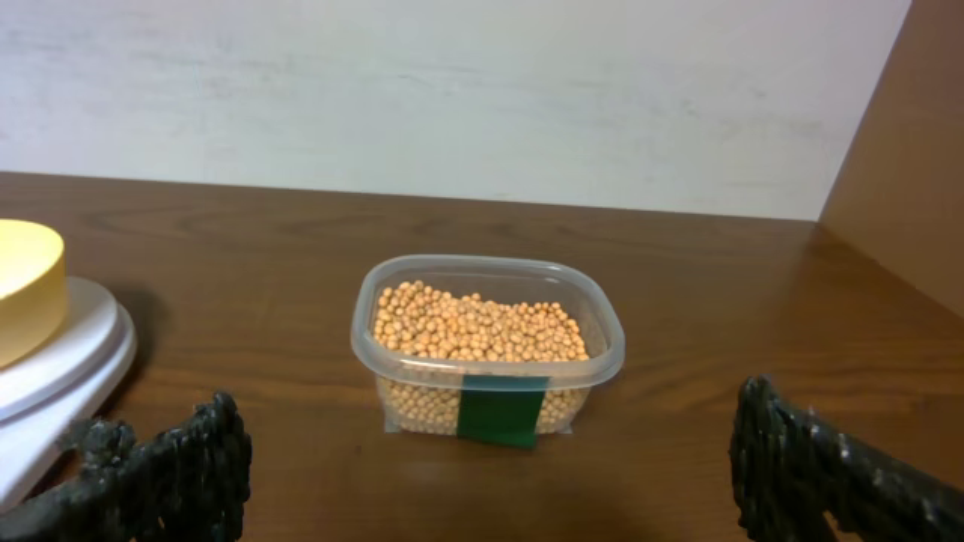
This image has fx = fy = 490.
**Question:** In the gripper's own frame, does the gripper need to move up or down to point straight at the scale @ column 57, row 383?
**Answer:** Shift down.

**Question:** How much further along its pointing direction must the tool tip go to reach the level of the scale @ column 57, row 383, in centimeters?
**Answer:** Roughly 14.2 cm.

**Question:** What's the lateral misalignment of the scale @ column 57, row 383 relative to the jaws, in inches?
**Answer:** 9.1 in left, roughly.

